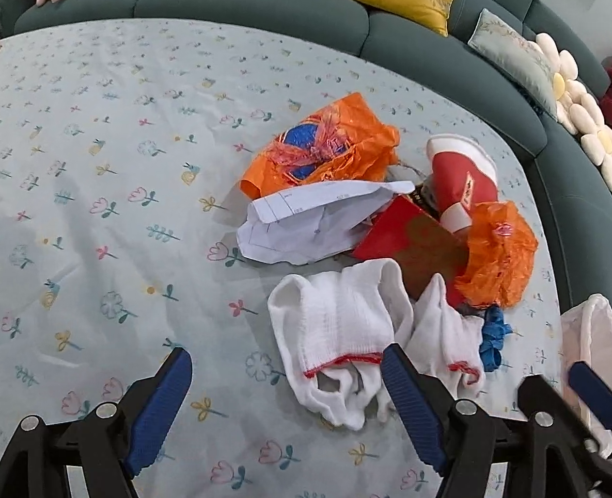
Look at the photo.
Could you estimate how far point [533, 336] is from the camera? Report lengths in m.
0.229 m
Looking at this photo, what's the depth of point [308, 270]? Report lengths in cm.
19.8 cm
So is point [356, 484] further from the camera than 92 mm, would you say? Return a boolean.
true
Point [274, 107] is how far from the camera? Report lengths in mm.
272 mm
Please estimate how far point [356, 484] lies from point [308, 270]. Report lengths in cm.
14.4 cm
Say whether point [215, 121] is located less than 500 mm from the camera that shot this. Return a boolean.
true
